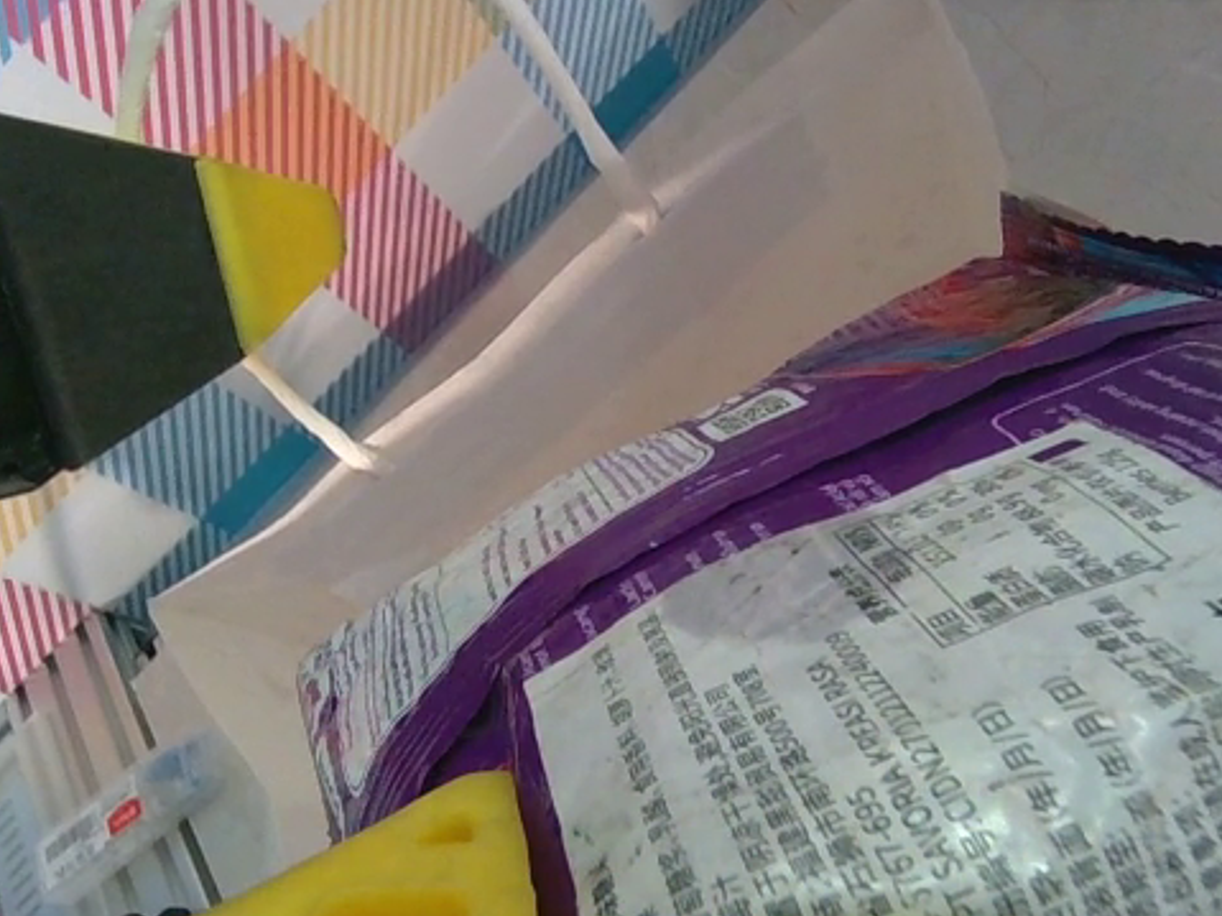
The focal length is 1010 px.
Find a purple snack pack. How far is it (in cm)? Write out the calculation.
Location: (394, 690)
Endpoints: (311, 741), (1097, 280)
Size in pixels = sqrt((1097 - 311)^2 + (741 - 280)^2) = 911 px
Real size ≈ 10.4 cm
Distance = focal length * real size / size in pixels = 1010 * 10.4 / 911 = 11.5 cm
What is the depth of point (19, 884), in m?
0.59
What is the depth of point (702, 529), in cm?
9.9
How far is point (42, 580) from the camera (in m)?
0.62
